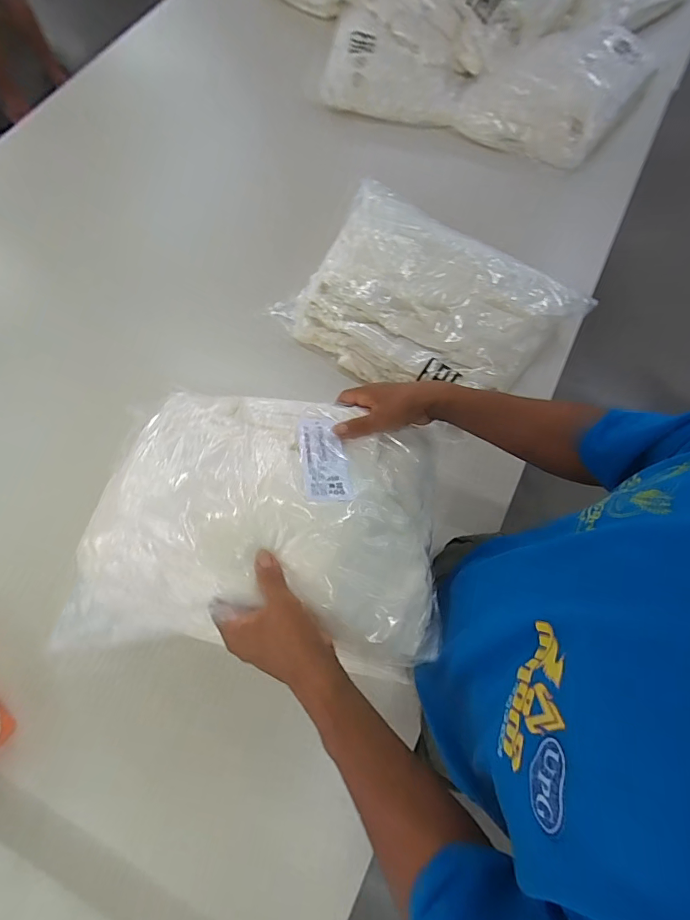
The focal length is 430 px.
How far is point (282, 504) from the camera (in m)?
0.433
